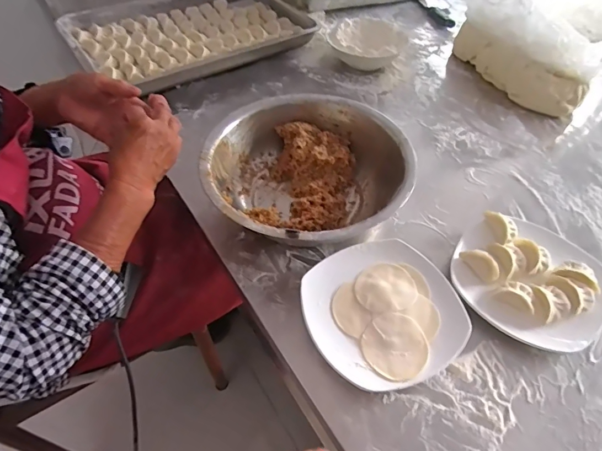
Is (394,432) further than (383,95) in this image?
No

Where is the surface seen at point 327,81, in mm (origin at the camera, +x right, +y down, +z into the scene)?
(54, -290, 799)

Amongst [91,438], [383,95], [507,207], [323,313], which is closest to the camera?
[323,313]

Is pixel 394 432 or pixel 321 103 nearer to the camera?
pixel 394 432

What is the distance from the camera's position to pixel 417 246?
1.776 ft

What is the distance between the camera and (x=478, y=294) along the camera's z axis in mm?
477

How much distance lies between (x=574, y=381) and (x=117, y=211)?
1.751 ft

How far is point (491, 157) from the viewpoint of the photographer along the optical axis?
66.1cm

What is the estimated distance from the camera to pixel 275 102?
0.613 meters

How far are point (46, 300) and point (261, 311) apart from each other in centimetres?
22.1

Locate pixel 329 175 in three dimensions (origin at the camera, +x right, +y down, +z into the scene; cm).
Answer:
(4.2, -7.5, 59.2)

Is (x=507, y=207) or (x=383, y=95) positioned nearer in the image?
(x=507, y=207)

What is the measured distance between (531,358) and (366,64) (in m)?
0.622

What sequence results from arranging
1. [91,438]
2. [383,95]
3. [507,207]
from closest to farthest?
[507,207] < [383,95] < [91,438]

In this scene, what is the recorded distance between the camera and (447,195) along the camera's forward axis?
601mm

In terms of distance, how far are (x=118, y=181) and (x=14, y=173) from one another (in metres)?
0.102

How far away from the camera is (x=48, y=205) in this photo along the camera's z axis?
0.482m

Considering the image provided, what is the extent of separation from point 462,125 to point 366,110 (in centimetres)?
22.4

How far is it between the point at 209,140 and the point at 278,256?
0.186 meters

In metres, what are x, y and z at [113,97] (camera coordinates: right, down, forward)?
(-0.243, -0.166, 0.522)

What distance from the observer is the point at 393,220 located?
569 millimetres

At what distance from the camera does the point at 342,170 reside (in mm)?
596

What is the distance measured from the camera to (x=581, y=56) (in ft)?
2.255
